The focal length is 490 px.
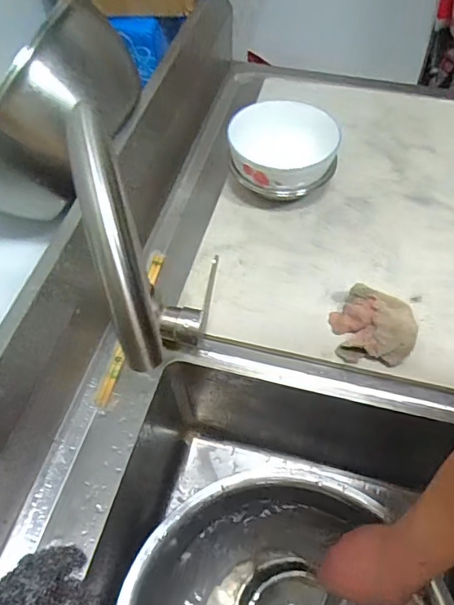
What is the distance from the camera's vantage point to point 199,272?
2.126 feet

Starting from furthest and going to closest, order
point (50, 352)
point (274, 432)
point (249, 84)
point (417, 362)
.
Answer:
point (249, 84), point (274, 432), point (417, 362), point (50, 352)

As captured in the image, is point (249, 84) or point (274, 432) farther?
point (249, 84)

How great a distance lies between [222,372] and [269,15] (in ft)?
5.198

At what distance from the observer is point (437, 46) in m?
1.140

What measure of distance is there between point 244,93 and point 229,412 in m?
0.578

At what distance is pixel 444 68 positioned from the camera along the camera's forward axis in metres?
1.196

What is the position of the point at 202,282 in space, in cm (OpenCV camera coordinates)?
(-3.1, -2.5, 63.4)

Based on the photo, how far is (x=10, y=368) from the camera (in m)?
0.442

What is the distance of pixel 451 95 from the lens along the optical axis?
0.849 metres

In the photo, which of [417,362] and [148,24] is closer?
[417,362]

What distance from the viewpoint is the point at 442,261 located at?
0.641 m

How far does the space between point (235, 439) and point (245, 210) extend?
13.65 inches

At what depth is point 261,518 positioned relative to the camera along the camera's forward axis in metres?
0.656

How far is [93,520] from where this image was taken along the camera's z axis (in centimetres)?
47.7

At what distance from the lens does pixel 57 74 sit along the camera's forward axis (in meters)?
0.592

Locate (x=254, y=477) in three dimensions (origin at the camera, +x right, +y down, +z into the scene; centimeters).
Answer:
(3.6, 22.5, 62.3)

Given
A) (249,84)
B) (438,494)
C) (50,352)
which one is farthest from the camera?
(249,84)

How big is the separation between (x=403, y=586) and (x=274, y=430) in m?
0.261

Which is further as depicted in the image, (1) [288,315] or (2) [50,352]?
(1) [288,315]

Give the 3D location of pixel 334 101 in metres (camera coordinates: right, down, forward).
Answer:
(0.179, -0.334, 0.834)

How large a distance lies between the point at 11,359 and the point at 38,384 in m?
0.040

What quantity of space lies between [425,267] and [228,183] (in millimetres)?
290
